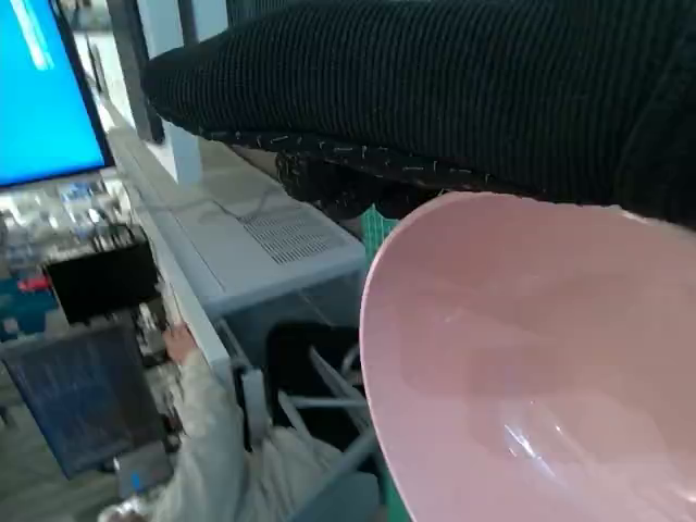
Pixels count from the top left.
How much farther into the scene does the surface at <448, 451> lie than the surface at <401, 271>? -> 0.024 meters
The surface at <544, 315> is less than 0.08 meters from camera, true? -> Nope
Compute the depth of the surface at <589, 481> in camera coordinates. -> 0.152 meters
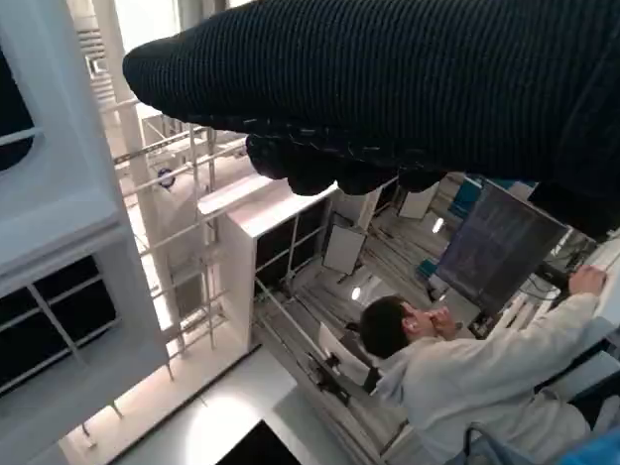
How much farther into the scene does the surface at <539, 355> lie than the glove located at <392, 84>? -> 0.867 meters
The surface at <437, 63> is less than 0.1 meters from camera, true? -> Yep
Compute the depth of the surface at <439, 380> in camera coordinates. -> 1.015 meters
